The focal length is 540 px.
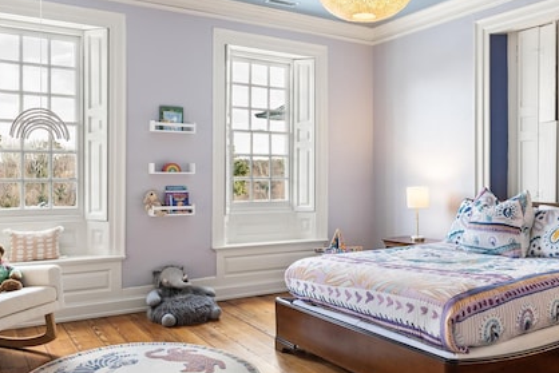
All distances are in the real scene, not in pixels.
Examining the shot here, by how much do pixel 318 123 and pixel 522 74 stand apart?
6.50 ft

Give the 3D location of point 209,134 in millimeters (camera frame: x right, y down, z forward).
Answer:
(-661, -493, 5044)

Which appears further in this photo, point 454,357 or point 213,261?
point 213,261

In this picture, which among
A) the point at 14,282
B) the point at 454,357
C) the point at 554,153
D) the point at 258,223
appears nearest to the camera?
the point at 454,357

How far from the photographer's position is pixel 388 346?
2.84 metres

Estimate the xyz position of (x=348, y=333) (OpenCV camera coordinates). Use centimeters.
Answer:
(39, 83, 311)

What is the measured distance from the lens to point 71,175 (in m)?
4.75

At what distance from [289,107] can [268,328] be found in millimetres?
2568

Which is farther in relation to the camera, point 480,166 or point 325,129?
point 325,129

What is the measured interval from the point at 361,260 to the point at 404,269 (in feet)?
1.31

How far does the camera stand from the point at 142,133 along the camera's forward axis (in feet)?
15.4

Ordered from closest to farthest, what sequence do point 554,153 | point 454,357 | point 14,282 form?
point 454,357 → point 14,282 → point 554,153

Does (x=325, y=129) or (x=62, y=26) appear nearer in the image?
(x=62, y=26)

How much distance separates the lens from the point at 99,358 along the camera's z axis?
348cm

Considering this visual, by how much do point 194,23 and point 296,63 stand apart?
1325mm

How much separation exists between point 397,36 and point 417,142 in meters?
1.18

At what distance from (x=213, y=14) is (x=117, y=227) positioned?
7.09 ft

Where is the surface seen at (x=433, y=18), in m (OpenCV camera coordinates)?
(1.51, -1.65, 5.25)

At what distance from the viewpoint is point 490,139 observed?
15.8 feet

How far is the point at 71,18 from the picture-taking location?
436 cm

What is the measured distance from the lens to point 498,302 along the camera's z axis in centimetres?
270

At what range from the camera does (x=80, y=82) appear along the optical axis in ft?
15.6

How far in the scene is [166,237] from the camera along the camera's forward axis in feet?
15.9
